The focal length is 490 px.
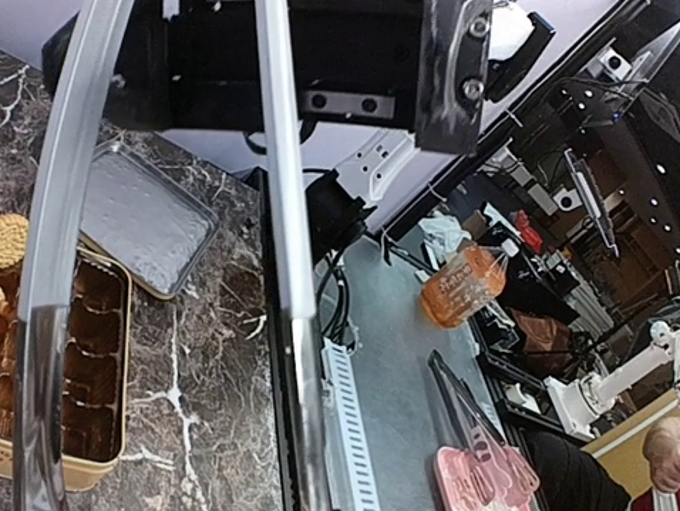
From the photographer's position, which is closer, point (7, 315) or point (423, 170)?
point (7, 315)

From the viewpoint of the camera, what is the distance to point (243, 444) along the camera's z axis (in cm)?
41.6

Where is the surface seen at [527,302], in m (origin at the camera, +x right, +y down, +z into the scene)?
(1.453, 0.353, 3.594)

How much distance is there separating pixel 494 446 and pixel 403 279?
0.372m

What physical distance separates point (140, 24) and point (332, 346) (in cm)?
50.9

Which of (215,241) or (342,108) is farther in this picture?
(215,241)

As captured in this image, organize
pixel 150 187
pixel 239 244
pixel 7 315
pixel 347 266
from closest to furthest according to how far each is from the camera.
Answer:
pixel 7 315 < pixel 150 187 < pixel 239 244 < pixel 347 266

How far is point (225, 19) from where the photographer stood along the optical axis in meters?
0.173

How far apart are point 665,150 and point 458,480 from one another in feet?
19.508

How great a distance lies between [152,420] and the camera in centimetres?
36.8

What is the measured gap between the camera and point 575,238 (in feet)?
17.564

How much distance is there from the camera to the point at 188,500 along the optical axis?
33.8 cm

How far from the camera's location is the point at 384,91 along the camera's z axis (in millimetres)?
180

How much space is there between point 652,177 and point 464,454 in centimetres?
607.4

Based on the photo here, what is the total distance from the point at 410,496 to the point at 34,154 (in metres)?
0.580

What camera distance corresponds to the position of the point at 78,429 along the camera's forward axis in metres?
0.272

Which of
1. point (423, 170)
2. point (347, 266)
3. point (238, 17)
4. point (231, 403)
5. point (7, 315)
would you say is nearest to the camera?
point (238, 17)

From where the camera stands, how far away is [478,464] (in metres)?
0.600

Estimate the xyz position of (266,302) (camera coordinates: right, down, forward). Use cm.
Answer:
(-9.0, 5.7, 59.1)

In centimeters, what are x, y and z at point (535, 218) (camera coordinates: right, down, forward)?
(208.5, -40.4, 492.5)

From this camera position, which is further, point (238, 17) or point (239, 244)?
point (239, 244)

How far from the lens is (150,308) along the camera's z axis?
450 millimetres

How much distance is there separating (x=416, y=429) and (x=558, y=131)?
1.951 feet
